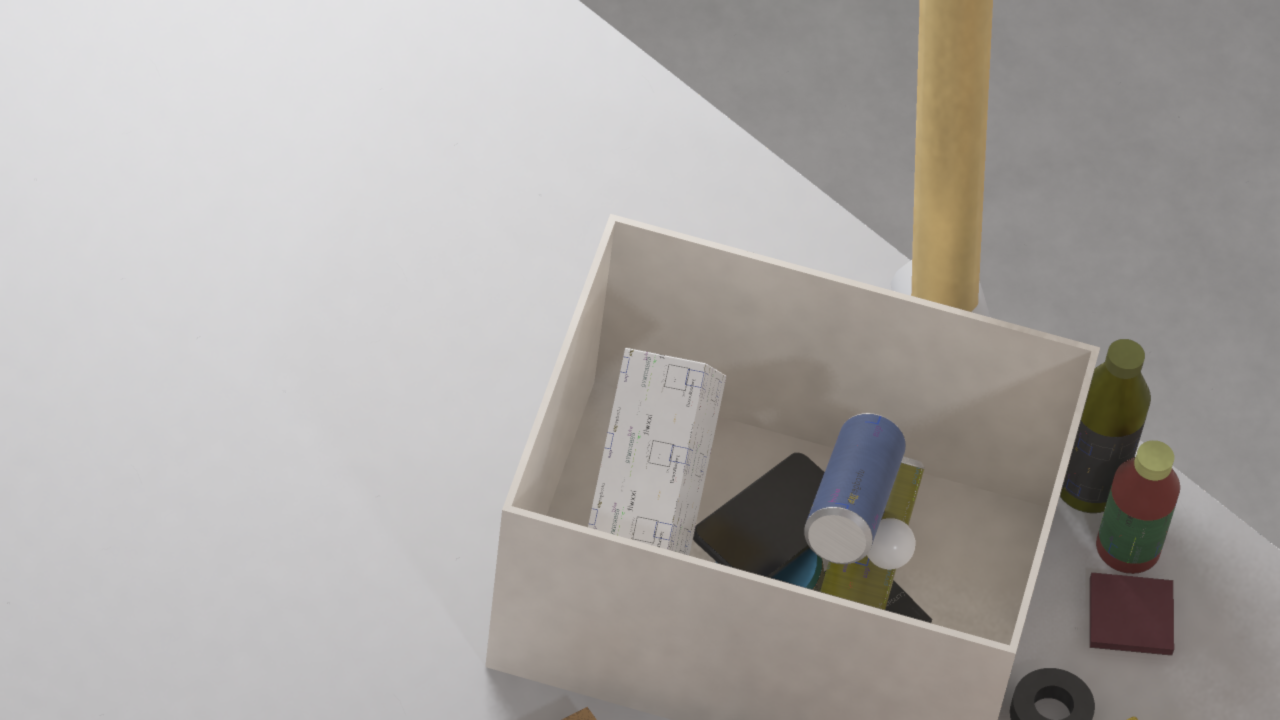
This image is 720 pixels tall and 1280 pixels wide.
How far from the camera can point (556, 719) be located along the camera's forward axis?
3.675 meters

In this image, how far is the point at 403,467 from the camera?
12.485 ft

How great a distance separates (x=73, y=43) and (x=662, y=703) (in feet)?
2.725

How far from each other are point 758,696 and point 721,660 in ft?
0.159

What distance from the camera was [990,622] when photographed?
12.337 ft

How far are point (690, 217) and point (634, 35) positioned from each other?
99.8 centimetres

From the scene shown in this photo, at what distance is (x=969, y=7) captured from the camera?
11.350 ft

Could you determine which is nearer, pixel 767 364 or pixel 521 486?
pixel 521 486

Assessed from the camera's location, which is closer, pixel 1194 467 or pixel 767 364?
pixel 767 364

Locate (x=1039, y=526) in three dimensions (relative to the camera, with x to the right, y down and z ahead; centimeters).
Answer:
(32.6, 13.6, 382.0)

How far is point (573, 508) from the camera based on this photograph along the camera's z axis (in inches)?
149.29

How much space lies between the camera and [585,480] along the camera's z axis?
3.809 m

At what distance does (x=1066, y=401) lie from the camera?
3716 mm

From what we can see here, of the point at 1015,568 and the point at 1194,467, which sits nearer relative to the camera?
the point at 1015,568

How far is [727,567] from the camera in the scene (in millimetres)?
3508

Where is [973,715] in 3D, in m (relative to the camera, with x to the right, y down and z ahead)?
(0.254, 0.271, 3.563)

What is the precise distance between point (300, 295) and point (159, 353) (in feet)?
0.432
